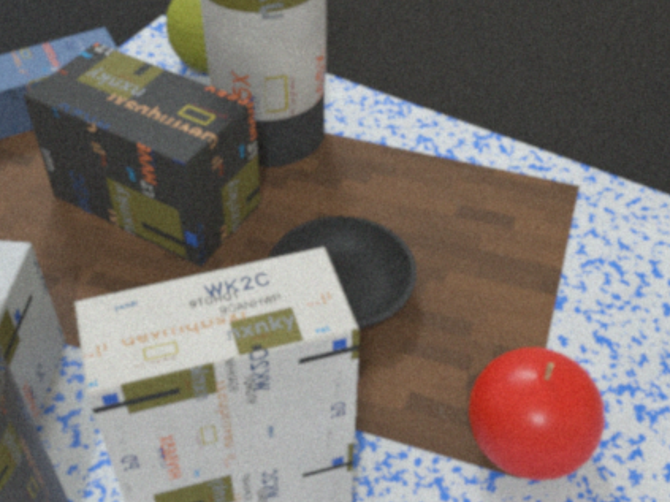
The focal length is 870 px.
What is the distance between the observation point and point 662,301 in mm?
507

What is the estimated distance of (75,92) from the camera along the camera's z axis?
503 millimetres

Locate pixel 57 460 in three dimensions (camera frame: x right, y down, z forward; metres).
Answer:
(-0.139, 0.105, 0.432)

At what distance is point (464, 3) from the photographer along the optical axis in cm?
215.6

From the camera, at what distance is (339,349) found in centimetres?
28.3

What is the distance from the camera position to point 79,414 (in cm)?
45.1

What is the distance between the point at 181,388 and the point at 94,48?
0.327 metres

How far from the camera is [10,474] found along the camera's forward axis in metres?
0.324

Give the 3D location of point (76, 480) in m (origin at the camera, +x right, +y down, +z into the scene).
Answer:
(-0.127, 0.113, 0.425)

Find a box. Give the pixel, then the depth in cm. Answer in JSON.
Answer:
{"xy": [228, 418], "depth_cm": 29.3}

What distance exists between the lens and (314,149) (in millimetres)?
592

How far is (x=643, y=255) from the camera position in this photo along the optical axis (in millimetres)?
531
